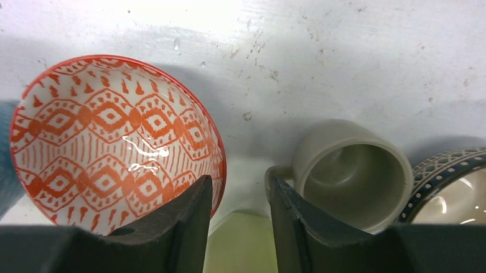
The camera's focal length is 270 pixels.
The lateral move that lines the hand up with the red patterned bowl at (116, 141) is 3.1 inches left.
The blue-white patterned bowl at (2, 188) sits 5.0 inches from the gripper's fingertips.
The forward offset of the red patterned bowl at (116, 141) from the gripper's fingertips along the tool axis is 1.2 inches.
